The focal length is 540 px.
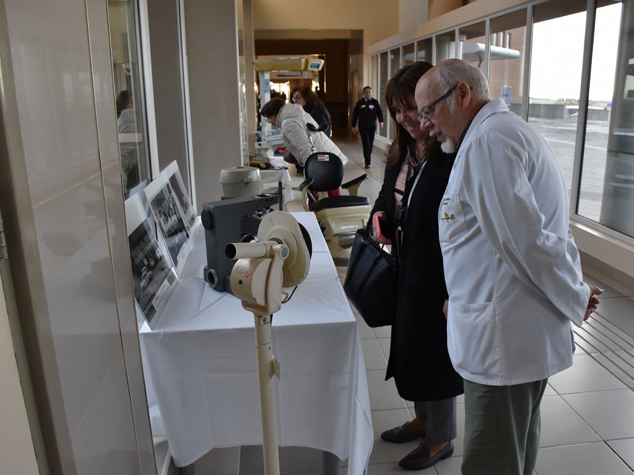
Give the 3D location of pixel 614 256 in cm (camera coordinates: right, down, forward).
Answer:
(247, 16, 446)

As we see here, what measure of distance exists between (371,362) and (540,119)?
4301 mm

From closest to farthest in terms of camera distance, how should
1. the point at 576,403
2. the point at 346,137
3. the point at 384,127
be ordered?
1. the point at 576,403
2. the point at 384,127
3. the point at 346,137

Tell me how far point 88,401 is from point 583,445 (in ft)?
7.11

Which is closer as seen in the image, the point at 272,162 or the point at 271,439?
the point at 271,439

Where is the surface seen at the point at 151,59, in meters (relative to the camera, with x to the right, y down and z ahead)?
(-1.17, -1.27, 3.89)

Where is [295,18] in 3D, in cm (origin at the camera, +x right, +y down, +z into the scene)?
(-60, -601, 1491)

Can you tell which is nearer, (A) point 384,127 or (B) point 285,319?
(B) point 285,319

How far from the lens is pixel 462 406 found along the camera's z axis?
2.71m

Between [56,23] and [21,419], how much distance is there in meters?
0.72

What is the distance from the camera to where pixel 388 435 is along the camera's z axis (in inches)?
96.0

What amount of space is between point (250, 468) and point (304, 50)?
22812mm

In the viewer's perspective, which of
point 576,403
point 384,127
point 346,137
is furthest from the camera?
point 346,137

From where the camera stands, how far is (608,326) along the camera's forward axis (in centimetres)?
363

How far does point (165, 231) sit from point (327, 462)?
1.12 metres

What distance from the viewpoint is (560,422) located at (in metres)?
2.57

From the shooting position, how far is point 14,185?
86 centimetres

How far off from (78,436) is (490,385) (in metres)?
1.04

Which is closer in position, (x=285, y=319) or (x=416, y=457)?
(x=285, y=319)

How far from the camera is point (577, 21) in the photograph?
520 centimetres

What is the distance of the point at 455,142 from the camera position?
166cm

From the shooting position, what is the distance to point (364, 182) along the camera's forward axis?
30.3ft

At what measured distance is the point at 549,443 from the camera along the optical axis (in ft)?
7.93
